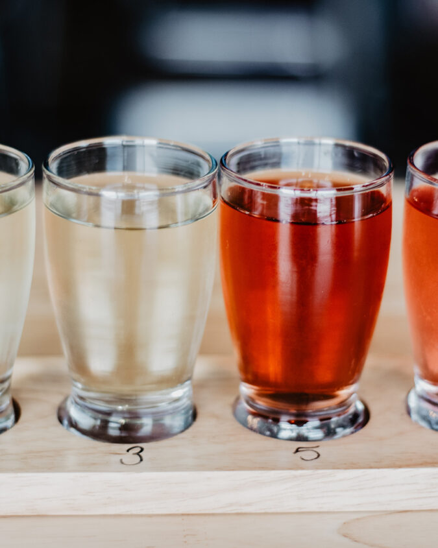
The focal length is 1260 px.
Along the camera's viewing axis, the orange-red cider glass near (303, 279) is 43 cm out.
Seen from the camera, the glass rim near (131, 192) lies at a depth of 42 cm.
The estimated depth of the clear glass tumbler near (129, 281) from the camera is 42 cm.
In this image, the depth of the point at (245, 192) is roughly 43 cm.
In camera coordinates, the glass foot near (128, 415) has a depth of 45 cm.
The direct distance between the clear glass tumbler near (129, 281) and the orange-red cider glass near (303, 279) works out to 6 cm.
The direct distance between the glass foot near (128, 415) and the glass rim near (131, 192) works out to 9 cm.
The point at (111, 428) and the point at (307, 290) sit about 9 cm from each other.
